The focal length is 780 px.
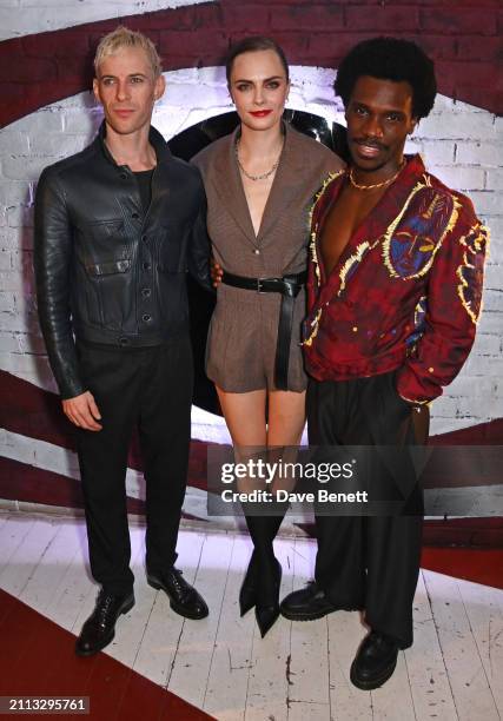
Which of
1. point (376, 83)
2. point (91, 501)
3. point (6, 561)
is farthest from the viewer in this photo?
point (6, 561)

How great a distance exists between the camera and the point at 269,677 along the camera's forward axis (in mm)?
2479

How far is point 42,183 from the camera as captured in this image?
2.30 meters

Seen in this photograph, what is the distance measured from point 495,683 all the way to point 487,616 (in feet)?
1.20

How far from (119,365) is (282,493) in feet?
2.51

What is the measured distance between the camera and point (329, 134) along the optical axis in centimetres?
284

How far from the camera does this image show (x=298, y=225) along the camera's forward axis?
8.05 feet

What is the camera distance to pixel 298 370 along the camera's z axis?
100.0 inches

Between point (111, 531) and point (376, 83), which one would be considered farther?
point (111, 531)

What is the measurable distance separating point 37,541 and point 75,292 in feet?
4.42

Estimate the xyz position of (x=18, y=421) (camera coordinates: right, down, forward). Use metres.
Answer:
(-1.03, 0.27, 3.42)

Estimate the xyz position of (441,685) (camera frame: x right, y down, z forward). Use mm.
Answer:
(601, 1028, 2455)

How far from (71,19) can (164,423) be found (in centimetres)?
155

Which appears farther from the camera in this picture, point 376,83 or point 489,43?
point 489,43

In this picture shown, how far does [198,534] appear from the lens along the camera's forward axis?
11.0 feet

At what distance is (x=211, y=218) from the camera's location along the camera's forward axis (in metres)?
2.51

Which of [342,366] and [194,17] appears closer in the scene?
[342,366]

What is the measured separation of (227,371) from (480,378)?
111 centimetres

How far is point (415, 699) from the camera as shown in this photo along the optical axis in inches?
94.3

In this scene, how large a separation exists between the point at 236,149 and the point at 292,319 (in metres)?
0.59

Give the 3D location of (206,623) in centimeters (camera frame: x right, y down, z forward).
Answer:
(-16, 93, 275)

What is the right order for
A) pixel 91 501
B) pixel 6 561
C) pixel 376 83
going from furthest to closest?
pixel 6 561, pixel 91 501, pixel 376 83

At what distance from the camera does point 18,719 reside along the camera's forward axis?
2273 millimetres
